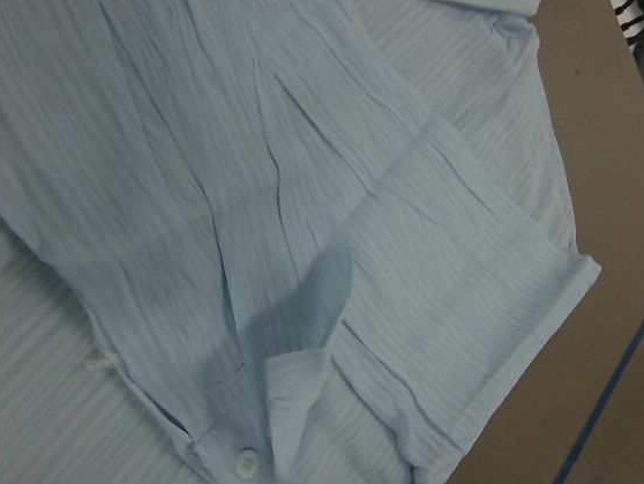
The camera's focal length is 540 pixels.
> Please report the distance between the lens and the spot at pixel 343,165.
27.5cm
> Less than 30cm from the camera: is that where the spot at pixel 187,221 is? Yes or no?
yes
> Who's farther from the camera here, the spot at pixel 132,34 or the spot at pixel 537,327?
the spot at pixel 537,327
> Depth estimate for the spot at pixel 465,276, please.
32.2cm
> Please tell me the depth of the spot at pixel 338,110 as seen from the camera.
27.4cm
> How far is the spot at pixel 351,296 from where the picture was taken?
27.3cm
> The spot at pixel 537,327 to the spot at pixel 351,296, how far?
13.8cm
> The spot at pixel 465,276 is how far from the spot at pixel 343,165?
10.8cm
